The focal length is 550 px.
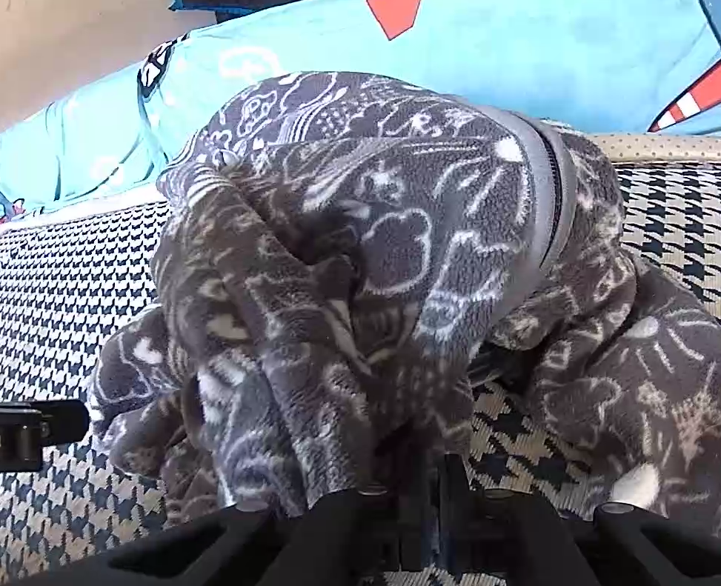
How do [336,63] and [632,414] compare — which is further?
[336,63]

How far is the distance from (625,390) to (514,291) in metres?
0.060

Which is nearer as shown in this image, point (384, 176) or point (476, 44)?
point (384, 176)

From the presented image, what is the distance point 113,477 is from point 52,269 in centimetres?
40.9

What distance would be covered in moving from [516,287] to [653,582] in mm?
105

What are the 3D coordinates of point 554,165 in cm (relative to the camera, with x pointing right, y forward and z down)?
(5.7, 15.5, -3.9)

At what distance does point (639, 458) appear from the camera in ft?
0.503

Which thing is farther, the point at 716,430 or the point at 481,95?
the point at 481,95

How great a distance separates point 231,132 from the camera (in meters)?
0.330

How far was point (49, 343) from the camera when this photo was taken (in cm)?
44.6

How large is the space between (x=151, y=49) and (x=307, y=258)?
232.4cm

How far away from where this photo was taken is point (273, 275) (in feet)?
0.530

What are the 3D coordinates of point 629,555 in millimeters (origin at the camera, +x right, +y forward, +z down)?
(37, 64, 37)

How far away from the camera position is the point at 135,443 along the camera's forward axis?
232 millimetres

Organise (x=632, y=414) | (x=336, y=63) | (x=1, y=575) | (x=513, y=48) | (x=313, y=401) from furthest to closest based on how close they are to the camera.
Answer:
(x=336, y=63)
(x=513, y=48)
(x=1, y=575)
(x=632, y=414)
(x=313, y=401)

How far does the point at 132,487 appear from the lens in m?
0.261

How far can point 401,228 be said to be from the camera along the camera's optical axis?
178 mm

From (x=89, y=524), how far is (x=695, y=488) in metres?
0.280

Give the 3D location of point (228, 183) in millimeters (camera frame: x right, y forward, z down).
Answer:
(-53, 216, -44)

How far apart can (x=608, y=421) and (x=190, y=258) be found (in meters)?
0.151

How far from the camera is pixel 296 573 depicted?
0.067m

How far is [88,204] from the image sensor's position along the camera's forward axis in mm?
707

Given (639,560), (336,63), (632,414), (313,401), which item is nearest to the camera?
(639,560)
